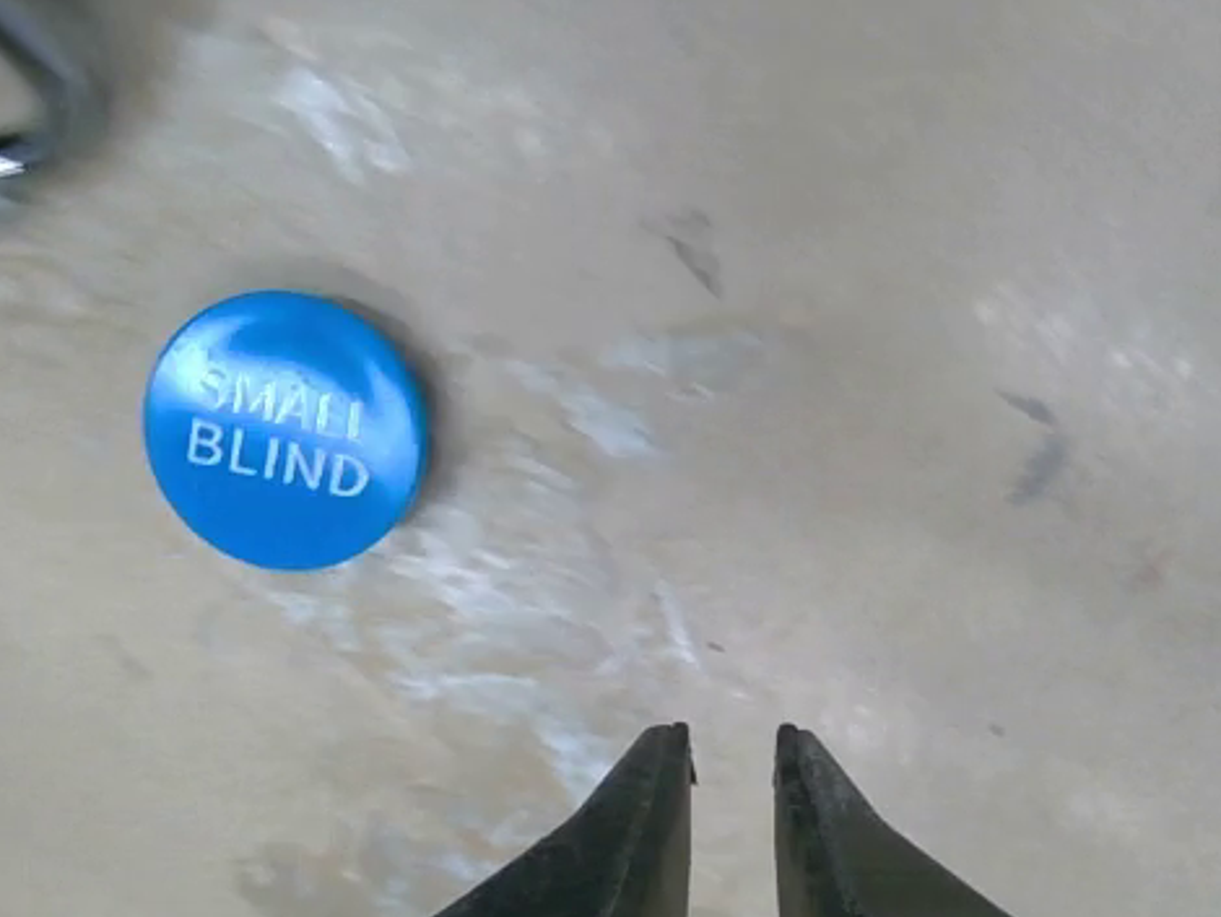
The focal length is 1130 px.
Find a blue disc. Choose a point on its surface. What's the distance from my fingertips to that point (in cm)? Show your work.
Where the fingertips would meet: pixel (723, 815), depth ≈ 14.8 cm
Blue disc: pixel (284, 406), depth ≈ 20.2 cm
Ahead = object depth − fingertip depth = 20.2 − 14.8 = 5.4 cm
Right of the fingertips ≈ -8.0 cm
Down from the fingertips ≈ -6.4 cm
Distance = √(ahead² + right² + down²) = √(5.4² + (-8.0)² + (-6.4)²) = 11.6 cm
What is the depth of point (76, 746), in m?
0.25
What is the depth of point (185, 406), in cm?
20.1
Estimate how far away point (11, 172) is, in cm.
20.0
